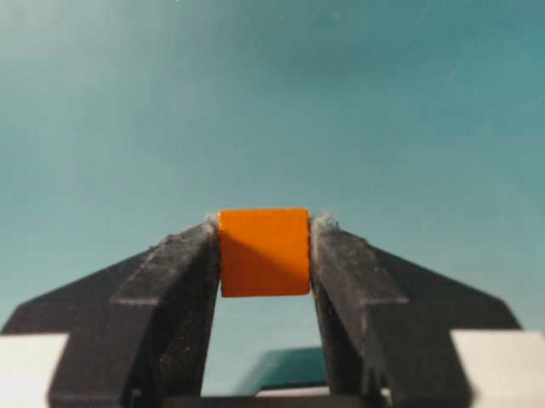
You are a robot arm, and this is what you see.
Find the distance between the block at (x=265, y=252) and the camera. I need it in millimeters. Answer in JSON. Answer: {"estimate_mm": 153}
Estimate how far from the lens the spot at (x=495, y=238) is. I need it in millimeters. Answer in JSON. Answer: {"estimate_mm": 293}
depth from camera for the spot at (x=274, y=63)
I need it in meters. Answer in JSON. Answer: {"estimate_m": 0.302}
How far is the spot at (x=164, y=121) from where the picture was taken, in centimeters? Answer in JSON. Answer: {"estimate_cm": 31.0}
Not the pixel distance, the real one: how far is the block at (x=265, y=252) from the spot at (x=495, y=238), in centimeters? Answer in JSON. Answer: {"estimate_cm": 18.5}
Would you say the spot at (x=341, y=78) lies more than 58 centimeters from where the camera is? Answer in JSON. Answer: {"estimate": false}
